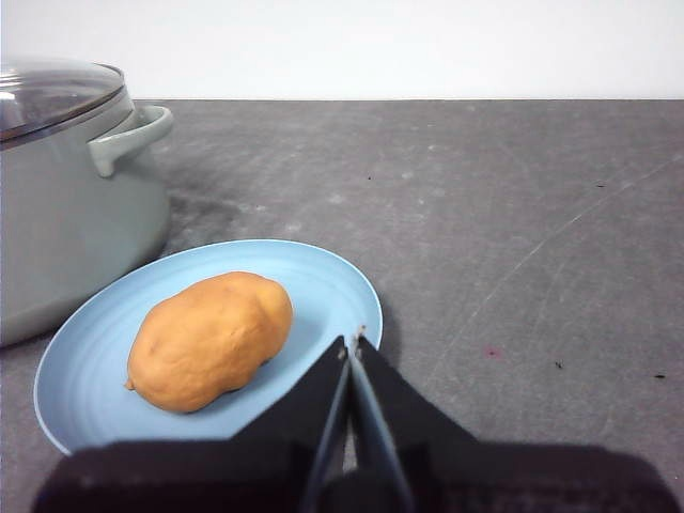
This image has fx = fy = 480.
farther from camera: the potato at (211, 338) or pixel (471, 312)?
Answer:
Pixel (471, 312)
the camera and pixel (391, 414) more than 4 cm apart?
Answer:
Yep
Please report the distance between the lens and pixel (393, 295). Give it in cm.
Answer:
34.7 cm
